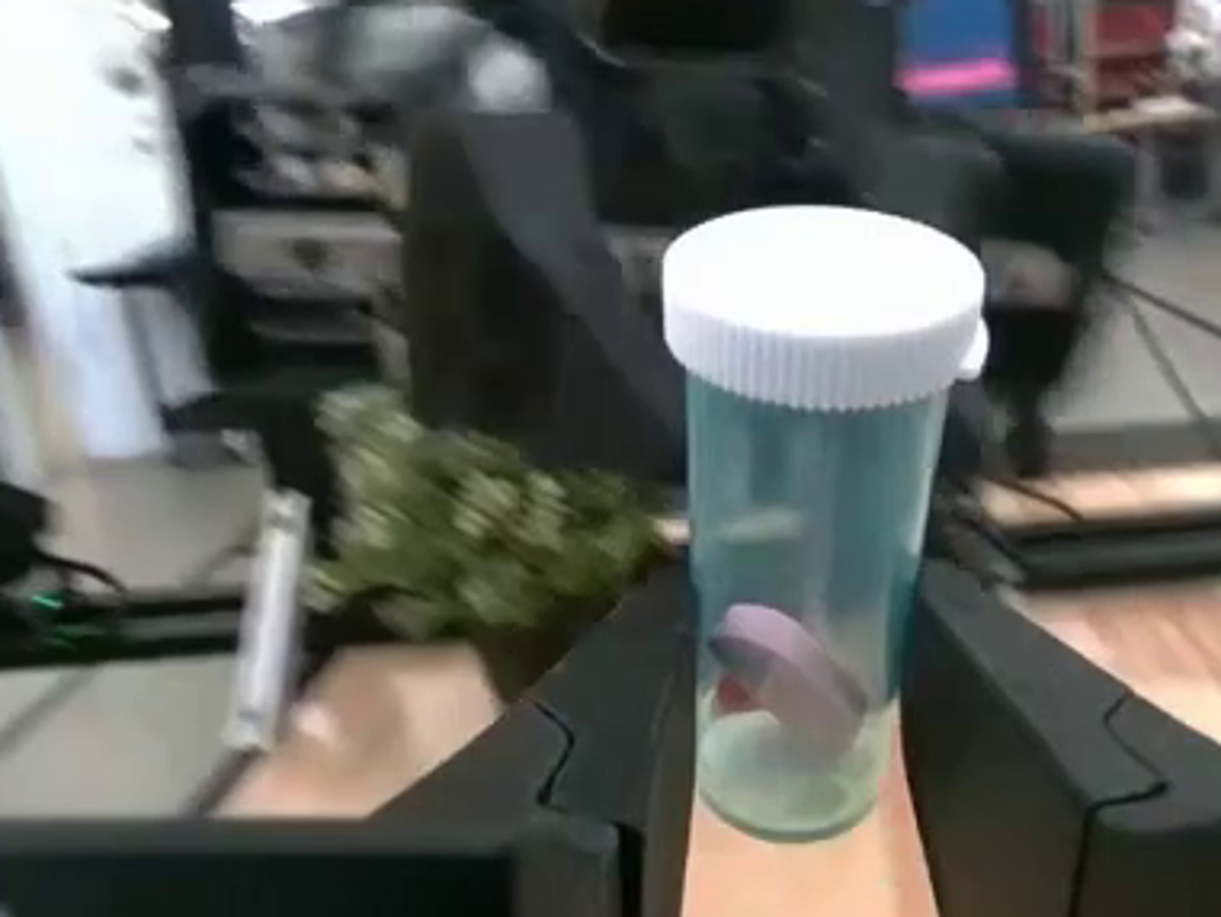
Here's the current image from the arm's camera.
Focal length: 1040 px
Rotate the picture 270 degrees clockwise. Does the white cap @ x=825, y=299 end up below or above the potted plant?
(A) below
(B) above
(B) above

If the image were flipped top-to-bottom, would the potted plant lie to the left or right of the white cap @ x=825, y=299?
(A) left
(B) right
(A) left

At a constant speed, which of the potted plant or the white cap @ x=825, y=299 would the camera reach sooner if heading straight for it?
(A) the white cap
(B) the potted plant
(A) the white cap

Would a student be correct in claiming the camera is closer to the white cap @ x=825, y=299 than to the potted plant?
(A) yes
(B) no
(A) yes

